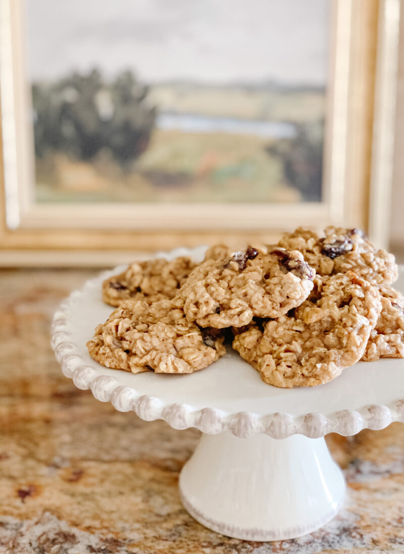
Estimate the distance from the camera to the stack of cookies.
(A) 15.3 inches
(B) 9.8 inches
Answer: (A) 15.3 inches
